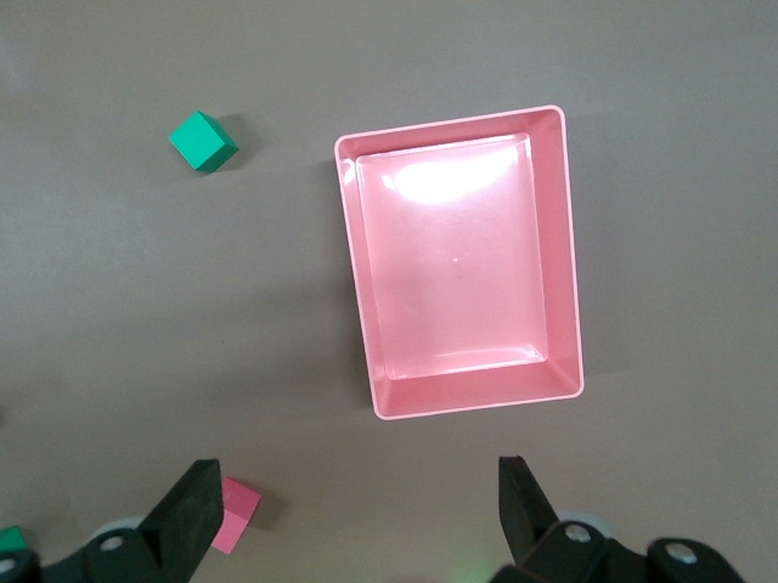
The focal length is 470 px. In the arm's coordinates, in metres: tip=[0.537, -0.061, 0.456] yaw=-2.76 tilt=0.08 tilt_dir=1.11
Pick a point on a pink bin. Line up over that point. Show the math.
Pink bin: at (559, 262)
Spot straight below the gripper: (399, 280)
Gap right in the picture ≈ 0.188 m
Gap up in the picture ≈ 0.028 m
Picture right, in the arm's axes = (cos(yaw), sin(yaw)) = (cos(-2.76), sin(-2.76)) = (-0.928, -0.372)
Picture up, in the arm's axes = (-sin(yaw), cos(yaw)) = (0.372, -0.928)
Move = gap right * picture right + gap up * picture up = 0.188 * (-0.928, -0.372) + 0.028 * (0.372, -0.928) = (-0.164, -0.096) m
Target = tip + move = (0.537, -0.061) + (-0.164, -0.096) = (0.373, -0.157) m
Length of the move = sqrt((-0.164)^2 + (-0.096)^2) = 0.190 m
Lined up already (within 0.02 m)? 0.190 >= 0.02, so no
